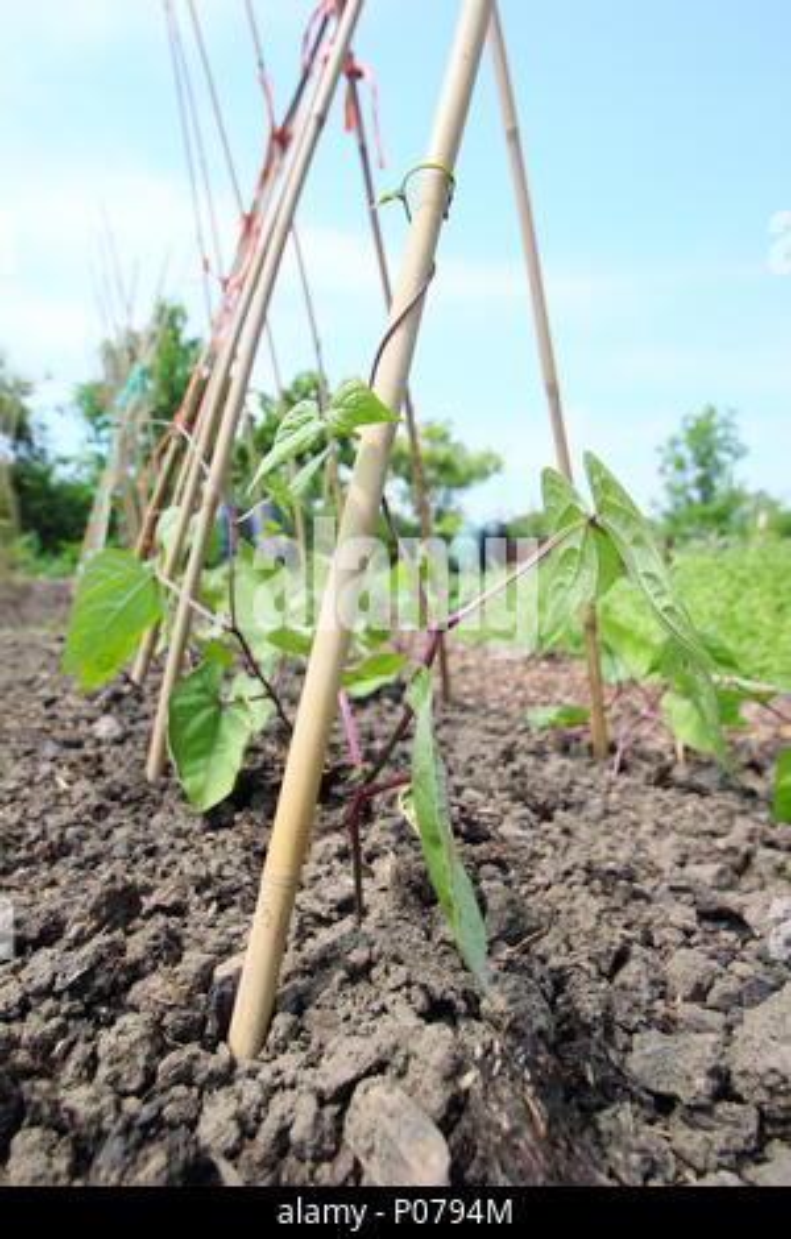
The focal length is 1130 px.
The point at x=589, y=547 nearer to the lens than the green leaf at x=441, y=834? (yes/no)
=> No
Does the camera see the point at x=615, y=960 from a shorter distance than the point at x=259, y=971? (yes/no)
=> No
distance from the point at x=259, y=971 to the green leaf at x=441, y=834, in centimeters? Reply in plain English.
=> approx 10.5 cm
Guess how far the point at x=515, y=1003 is from the lens. I need it in centimeters. Reply in plain English.
=> It's 46.1 cm away.
I'm wondering how far the point at x=515, y=1003 is from the point at x=615, y=960. I need it in centimeters. Reply in plain English.
=> roughly 8.9 cm
